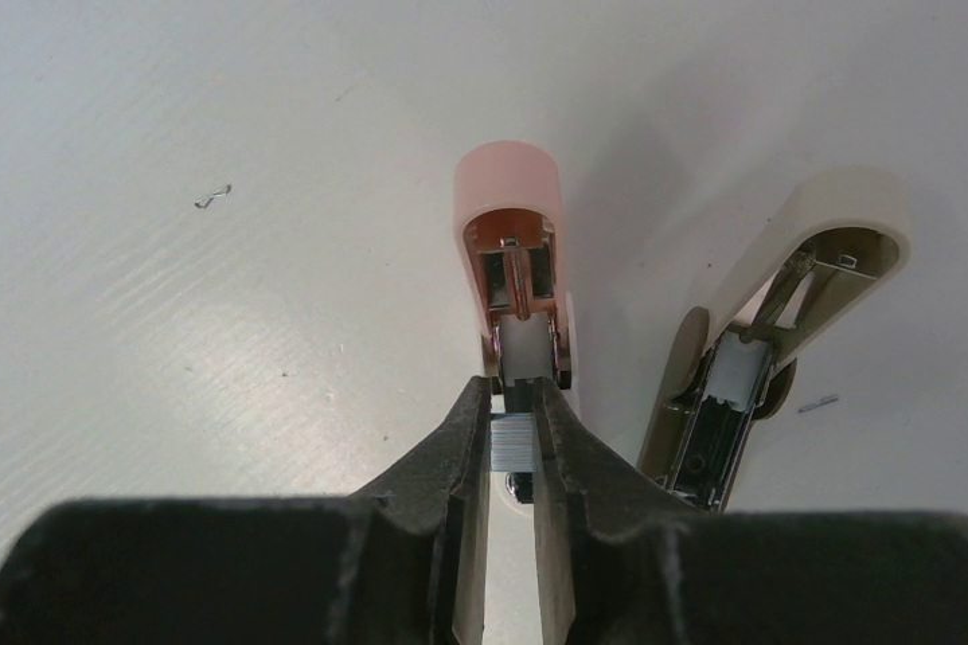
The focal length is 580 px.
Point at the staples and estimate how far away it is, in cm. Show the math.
Location: (515, 448)
Endpoints: (512, 414), (512, 472)
Span in pixels = 472 - 414 = 58 px
Actual span ≈ 1.6 cm
Depth = focal length * actual span / span in pixels = 580 * 1.6 / 58 = 16.0 cm
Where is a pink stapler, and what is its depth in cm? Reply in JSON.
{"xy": [510, 202], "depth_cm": 10.8}
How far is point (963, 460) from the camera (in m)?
0.17
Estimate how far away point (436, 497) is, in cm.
7.6
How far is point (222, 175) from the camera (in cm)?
17.9
